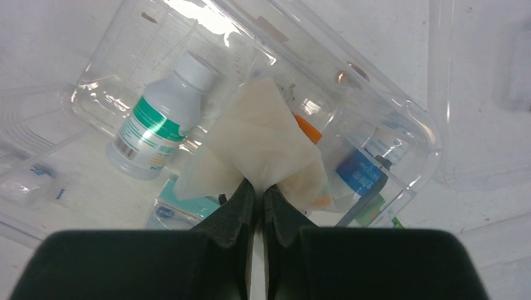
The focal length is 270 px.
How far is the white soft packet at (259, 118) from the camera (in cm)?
13.5
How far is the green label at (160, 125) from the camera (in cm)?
18.5
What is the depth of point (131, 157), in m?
0.202
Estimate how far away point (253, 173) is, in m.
0.127
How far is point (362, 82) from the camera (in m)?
0.239
